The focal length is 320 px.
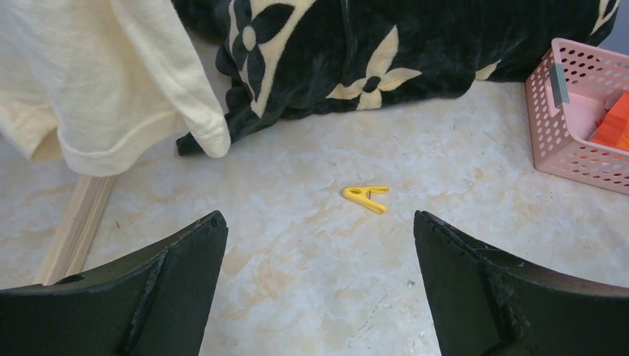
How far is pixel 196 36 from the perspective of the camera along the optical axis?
510 millimetres

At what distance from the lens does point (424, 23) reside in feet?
1.237

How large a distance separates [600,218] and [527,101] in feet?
0.684

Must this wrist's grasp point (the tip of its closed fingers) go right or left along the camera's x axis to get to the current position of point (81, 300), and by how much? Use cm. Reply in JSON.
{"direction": "left", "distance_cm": 4.4}

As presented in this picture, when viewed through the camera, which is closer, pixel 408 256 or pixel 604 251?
pixel 408 256

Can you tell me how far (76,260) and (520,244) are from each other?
50.6 cm

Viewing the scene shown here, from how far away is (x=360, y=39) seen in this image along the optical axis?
36.1 cm

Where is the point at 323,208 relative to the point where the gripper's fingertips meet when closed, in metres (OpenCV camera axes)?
(0.005, 0.018, 0.246)

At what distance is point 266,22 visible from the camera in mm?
320

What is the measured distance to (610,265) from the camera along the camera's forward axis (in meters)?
0.405

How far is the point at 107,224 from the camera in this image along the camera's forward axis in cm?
35.3

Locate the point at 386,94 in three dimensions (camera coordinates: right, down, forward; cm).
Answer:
(9.4, -11.8, 45.4)

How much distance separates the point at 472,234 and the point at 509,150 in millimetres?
164

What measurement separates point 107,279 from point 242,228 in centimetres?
30.3

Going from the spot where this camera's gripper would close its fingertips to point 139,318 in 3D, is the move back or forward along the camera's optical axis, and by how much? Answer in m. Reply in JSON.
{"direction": "back", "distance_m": 0.072}

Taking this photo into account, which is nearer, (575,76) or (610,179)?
(610,179)

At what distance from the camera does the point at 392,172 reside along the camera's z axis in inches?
17.04

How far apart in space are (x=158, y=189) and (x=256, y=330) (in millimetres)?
199

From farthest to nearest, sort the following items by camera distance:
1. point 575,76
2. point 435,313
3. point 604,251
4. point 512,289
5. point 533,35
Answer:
1. point 575,76
2. point 533,35
3. point 604,251
4. point 435,313
5. point 512,289

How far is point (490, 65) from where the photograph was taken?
1.681 feet

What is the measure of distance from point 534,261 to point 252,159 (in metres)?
0.377

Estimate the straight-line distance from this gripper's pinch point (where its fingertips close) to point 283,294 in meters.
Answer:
0.221

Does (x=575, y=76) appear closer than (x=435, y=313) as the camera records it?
No

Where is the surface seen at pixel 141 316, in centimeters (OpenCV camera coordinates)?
(-4.4, 3.4, 7.8)

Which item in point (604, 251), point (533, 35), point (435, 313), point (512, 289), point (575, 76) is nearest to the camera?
point (512, 289)

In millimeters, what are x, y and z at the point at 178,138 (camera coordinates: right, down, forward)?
(-184, -52, 417)

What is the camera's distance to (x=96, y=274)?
7.8 cm
